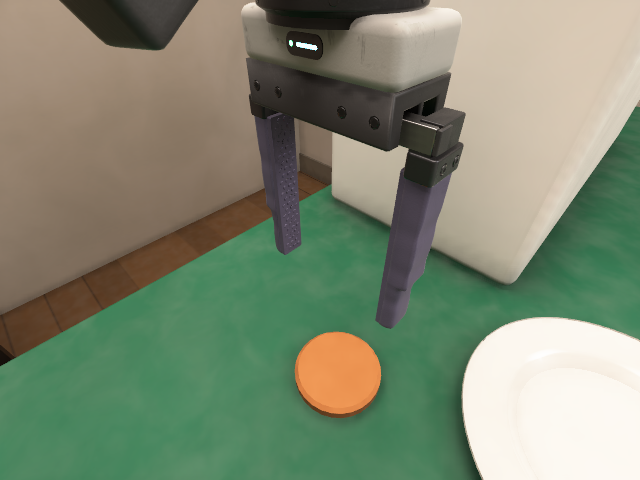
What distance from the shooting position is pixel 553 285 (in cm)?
35.1

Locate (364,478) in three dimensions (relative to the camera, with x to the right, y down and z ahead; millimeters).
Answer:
(30, 162, 221)

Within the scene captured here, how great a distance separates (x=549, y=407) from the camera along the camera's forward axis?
0.250m

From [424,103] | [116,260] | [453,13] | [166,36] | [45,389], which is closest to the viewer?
[166,36]

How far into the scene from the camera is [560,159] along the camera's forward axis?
25.3cm

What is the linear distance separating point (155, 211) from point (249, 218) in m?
0.437

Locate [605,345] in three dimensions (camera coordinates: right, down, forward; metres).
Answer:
(0.243, 0.090, 0.278)

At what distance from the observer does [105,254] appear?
1425 millimetres

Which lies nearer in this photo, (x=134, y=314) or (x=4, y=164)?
(x=134, y=314)

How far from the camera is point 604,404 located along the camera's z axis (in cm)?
25.2

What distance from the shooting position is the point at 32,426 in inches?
9.79

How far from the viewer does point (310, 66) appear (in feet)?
0.399

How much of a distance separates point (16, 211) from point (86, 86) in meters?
0.498

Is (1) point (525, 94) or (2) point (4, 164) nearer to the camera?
(1) point (525, 94)

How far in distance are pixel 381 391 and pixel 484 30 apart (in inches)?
11.56

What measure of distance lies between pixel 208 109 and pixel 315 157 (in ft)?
2.194

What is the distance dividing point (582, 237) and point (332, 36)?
0.449m

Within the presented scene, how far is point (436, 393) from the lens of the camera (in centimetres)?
26.4

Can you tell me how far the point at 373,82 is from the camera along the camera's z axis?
106 millimetres

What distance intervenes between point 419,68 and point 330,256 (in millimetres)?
294

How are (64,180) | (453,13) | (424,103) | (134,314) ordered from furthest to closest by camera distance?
(64,180)
(134,314)
(424,103)
(453,13)

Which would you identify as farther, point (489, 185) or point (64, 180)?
point (64, 180)

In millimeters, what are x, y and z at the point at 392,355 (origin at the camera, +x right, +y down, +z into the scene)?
(65, 103, 290)
